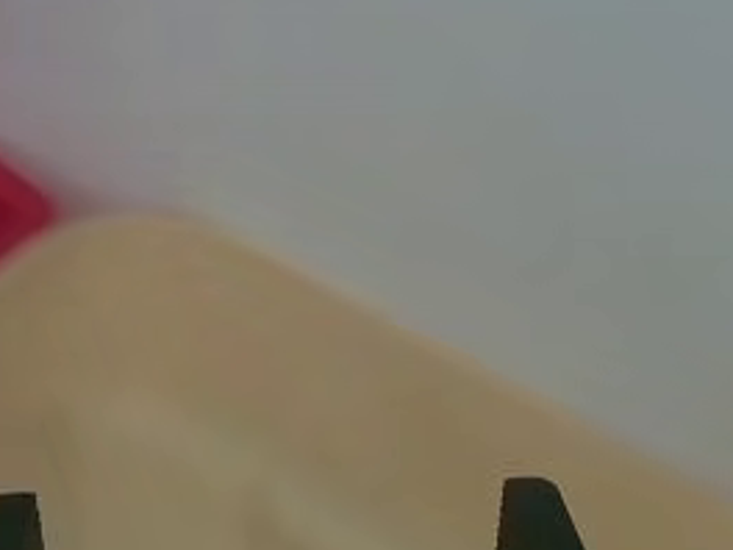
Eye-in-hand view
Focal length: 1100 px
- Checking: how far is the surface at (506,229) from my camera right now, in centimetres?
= 29.2
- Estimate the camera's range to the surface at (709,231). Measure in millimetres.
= 273
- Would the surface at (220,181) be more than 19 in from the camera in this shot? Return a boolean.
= false
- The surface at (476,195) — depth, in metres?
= 0.291
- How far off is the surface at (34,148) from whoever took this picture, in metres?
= 0.325
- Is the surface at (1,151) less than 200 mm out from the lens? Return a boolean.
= false
